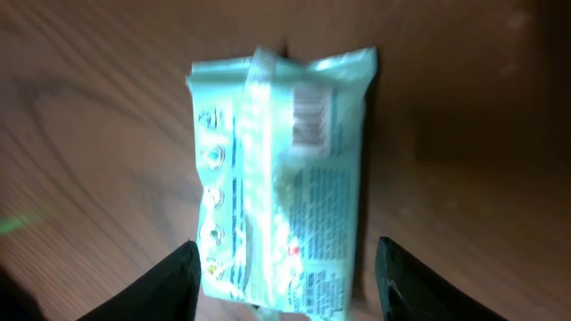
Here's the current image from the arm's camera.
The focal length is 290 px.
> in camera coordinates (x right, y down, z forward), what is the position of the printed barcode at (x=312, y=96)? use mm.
(12, -26, 120)
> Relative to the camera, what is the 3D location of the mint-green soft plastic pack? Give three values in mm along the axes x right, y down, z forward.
(-2, -22, 122)
